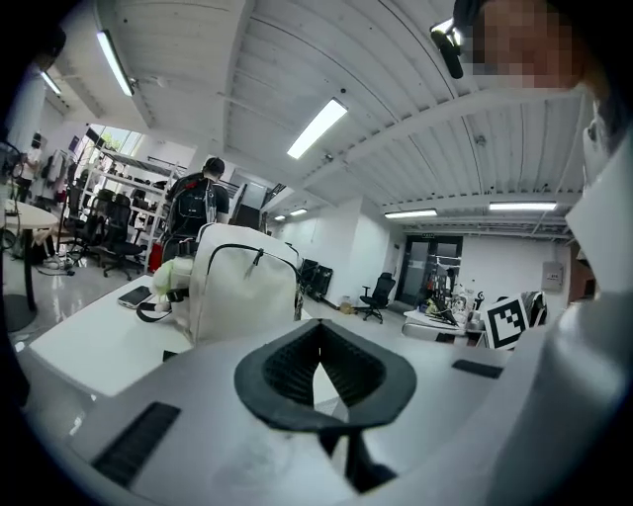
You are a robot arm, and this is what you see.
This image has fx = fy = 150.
**Which has the lower depth value, point (364, 165) or point (436, 228)? Tell me briefly.**
Point (364, 165), by the look of it.

**Which one is closer up, the backpack at (242, 282) or point (368, 197)? Tell me briefly.**
The backpack at (242, 282).

**For this image, determine the depth of point (264, 121). (in m) Round it. Tell me briefly.**
I'd say 1.9 m.

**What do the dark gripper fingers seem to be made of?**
They seem to be made of flexible black rubber or soft plastic.

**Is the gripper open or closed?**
The gripper's finger tips appear to be together, so it looks closed, with nothing held between them.

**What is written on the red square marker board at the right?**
The marker board isn't red; it is black and white, with a blocky pattern rather than writing.

